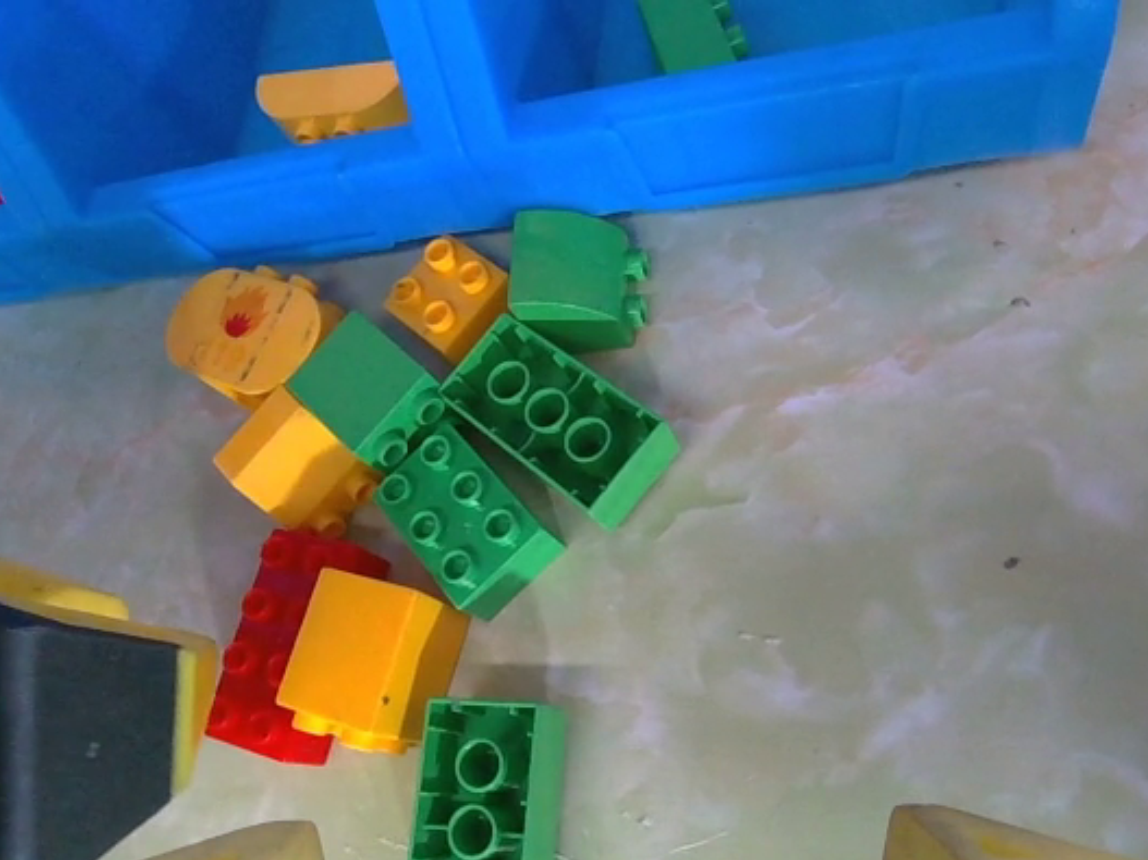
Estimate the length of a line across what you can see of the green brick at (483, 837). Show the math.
Physical size: about 3.6 cm
Edge pixels: (415, 829), (555, 846)
Apparent size = sqrt((555 - 415)^2 + (846 - 829)^2) = 141 px
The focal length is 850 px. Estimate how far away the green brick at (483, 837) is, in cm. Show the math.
Depth = focal length * physical size / apparent size = 850 * 3.6 / 141 = 21.7 cm
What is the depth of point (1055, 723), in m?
0.19
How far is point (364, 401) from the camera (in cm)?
24.5
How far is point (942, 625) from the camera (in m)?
0.21
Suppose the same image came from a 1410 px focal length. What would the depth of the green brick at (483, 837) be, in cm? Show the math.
Depth = focal length * physical size / apparent size = 1410 * 3.6 / 141 = 36.0 cm
